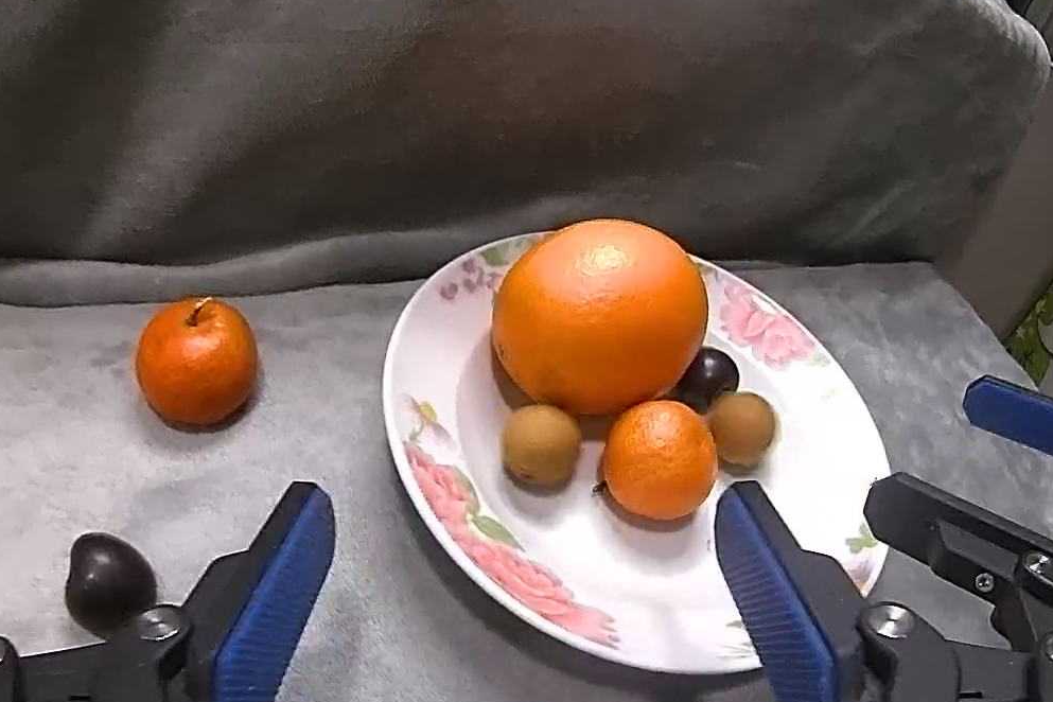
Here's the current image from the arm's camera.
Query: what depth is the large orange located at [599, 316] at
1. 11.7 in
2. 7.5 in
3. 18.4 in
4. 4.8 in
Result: 2. 7.5 in
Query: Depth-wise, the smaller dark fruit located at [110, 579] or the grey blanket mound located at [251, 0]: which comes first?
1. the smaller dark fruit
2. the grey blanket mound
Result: 1. the smaller dark fruit
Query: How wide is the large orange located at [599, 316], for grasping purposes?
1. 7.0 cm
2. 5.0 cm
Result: 1. 7.0 cm
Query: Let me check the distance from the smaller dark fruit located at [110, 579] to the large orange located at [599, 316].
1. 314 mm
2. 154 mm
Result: 2. 154 mm
